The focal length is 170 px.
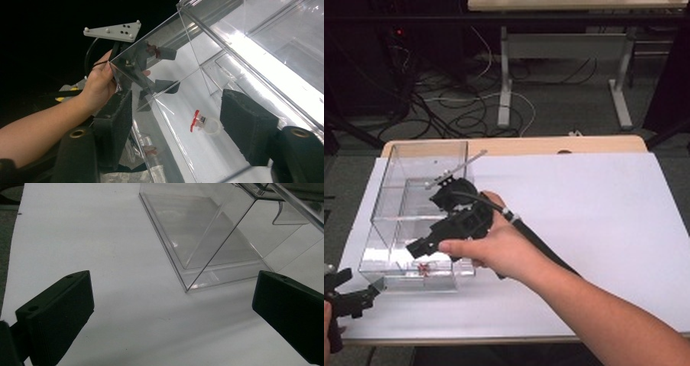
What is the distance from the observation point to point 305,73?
28.4cm

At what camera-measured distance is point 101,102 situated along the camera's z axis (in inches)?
12.15

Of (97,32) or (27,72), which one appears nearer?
(97,32)

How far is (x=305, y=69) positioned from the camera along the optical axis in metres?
0.287

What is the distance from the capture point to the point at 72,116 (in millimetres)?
319

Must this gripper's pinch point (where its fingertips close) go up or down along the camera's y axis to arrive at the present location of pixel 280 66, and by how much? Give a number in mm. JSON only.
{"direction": "up", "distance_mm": 52}

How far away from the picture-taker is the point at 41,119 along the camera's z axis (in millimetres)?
320

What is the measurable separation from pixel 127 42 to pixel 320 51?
13.02 inches

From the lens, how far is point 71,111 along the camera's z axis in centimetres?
31.7

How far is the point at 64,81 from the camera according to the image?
128.4 centimetres

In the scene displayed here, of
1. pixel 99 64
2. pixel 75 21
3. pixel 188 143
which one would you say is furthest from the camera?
pixel 75 21

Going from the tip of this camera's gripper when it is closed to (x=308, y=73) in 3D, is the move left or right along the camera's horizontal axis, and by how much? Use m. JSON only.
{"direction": "right", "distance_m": 0.242}

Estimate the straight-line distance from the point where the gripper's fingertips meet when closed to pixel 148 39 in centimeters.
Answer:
10.0

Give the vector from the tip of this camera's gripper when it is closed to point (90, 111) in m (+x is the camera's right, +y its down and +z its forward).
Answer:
(-0.148, 0.034, 0.211)

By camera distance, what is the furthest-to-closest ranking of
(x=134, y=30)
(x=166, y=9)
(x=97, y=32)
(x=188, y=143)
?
1. (x=166, y=9)
2. (x=188, y=143)
3. (x=134, y=30)
4. (x=97, y=32)

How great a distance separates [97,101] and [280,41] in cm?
36.7

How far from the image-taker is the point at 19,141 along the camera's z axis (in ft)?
1.011

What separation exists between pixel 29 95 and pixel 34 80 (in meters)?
0.113

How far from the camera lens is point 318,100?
0.259 metres

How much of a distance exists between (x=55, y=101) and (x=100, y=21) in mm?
761

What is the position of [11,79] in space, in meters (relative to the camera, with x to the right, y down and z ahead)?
(-0.967, -0.074, 1.058)

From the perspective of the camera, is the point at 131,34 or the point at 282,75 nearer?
the point at 131,34

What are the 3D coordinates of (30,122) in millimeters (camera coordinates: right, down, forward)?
(-254, 61, 319)

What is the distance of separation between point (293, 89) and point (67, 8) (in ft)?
3.408

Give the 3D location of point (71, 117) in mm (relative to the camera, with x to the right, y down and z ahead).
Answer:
(-175, 52, 320)

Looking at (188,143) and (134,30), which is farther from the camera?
(188,143)

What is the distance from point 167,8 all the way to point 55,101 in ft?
3.655
